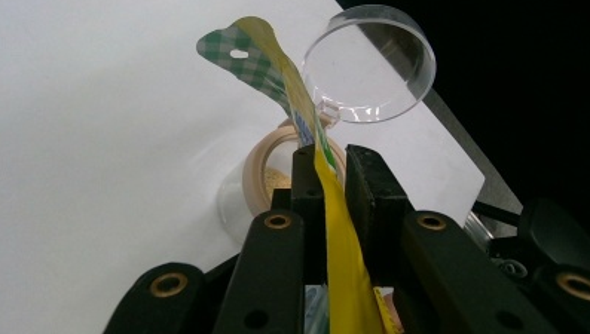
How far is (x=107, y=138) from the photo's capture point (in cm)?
25.5

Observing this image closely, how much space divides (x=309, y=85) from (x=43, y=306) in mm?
224

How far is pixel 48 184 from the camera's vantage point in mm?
229

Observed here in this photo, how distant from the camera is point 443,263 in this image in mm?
61

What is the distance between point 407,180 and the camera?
0.387 metres

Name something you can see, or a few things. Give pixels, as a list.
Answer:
- jar (274,171)

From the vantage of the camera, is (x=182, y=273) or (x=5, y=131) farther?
(x=5, y=131)

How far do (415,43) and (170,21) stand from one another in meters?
0.239

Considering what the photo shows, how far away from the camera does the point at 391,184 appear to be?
8.4 centimetres

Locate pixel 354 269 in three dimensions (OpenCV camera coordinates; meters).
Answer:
(0.015, 0.025, 0.078)

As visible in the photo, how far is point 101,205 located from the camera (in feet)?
0.786

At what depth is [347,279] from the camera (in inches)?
2.99

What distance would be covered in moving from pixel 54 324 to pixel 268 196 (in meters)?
0.162

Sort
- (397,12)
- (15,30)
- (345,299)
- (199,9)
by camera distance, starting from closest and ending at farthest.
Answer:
(345,299) < (397,12) < (15,30) < (199,9)

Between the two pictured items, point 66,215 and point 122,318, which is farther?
point 66,215

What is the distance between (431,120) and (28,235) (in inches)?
17.40

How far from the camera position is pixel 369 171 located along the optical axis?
92 millimetres

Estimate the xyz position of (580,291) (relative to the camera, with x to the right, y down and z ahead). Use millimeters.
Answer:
(55, 24, 60)
